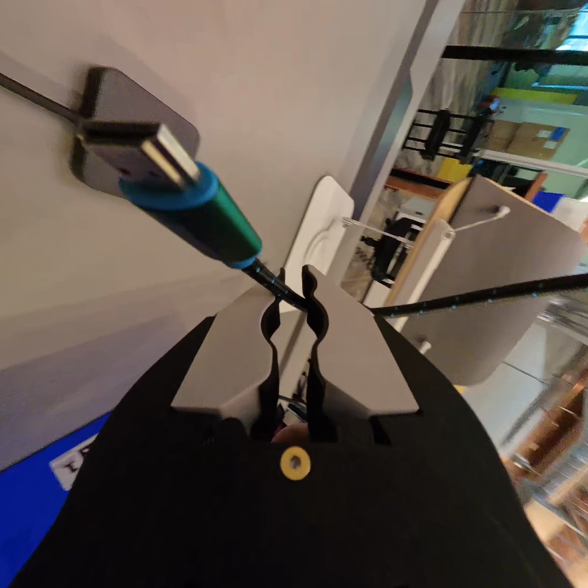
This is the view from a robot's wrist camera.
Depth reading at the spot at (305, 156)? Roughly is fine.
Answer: 0.30 m
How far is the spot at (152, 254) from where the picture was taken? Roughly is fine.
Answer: 0.20 m
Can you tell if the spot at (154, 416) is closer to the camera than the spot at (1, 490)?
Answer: Yes
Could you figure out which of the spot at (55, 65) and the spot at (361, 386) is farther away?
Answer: The spot at (55, 65)
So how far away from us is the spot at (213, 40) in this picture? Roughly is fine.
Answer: 0.16 m
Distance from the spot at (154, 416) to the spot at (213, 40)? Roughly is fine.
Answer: 0.22 m
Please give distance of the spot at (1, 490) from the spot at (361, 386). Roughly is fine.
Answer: 0.26 m
